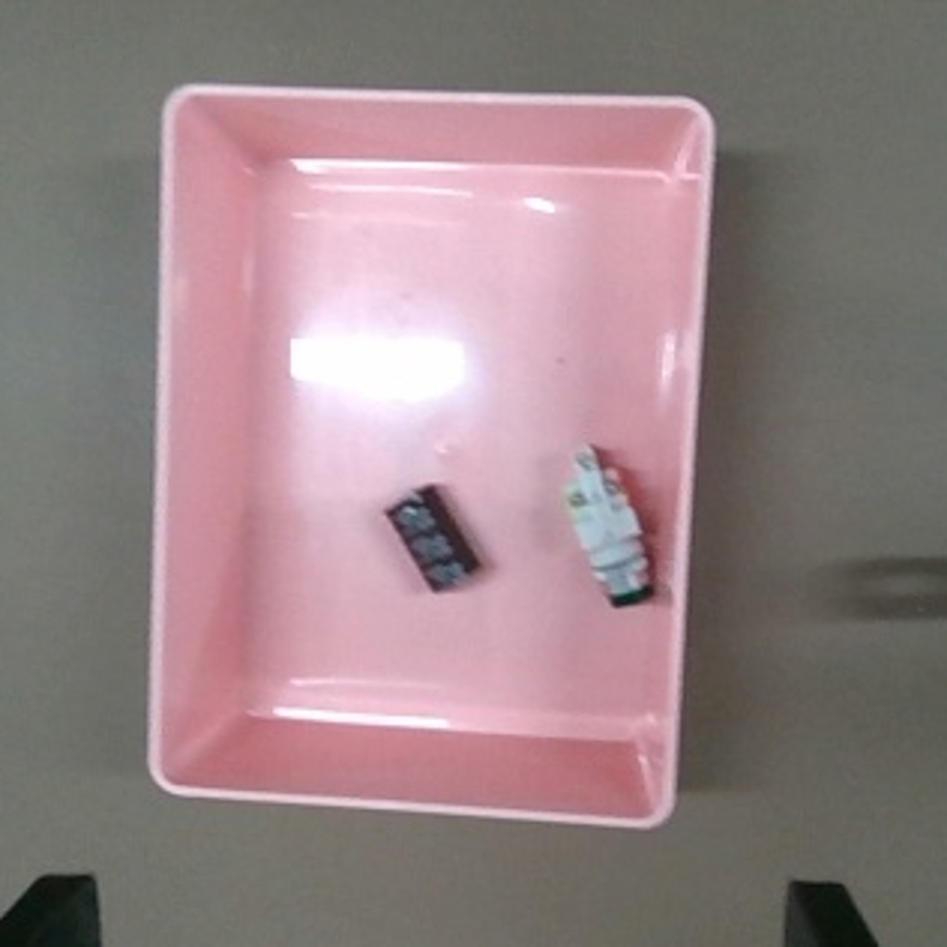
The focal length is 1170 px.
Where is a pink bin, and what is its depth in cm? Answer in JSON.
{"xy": [424, 289], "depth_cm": 60.9}
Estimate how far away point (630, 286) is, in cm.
60.2
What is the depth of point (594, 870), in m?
0.628
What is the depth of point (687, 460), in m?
0.512
